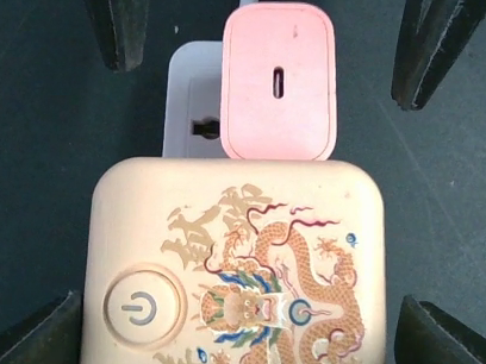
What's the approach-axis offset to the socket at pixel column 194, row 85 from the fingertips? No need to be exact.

around 3 inches

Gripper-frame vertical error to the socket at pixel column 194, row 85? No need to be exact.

up 1 inch

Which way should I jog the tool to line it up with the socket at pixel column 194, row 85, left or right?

left

